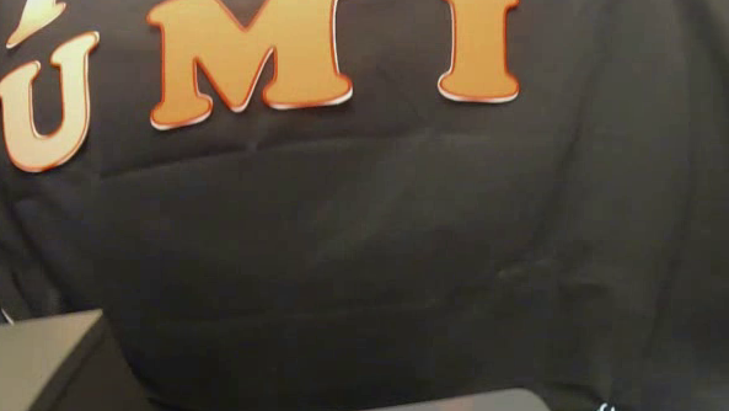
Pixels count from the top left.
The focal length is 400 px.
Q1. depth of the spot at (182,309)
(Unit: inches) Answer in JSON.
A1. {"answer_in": 32.3}

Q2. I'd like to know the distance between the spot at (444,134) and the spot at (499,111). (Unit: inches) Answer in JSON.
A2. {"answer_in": 5.2}

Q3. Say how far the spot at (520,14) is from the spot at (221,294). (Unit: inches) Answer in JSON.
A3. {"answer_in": 37.1}

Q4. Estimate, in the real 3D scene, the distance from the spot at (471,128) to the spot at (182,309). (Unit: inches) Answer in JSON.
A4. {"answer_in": 29.8}

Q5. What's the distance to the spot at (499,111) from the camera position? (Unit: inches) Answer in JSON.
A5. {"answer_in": 30.7}

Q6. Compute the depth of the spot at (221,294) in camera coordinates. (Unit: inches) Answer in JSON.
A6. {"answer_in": 32.1}

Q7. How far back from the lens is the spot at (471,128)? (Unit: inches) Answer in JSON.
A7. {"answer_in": 30.8}

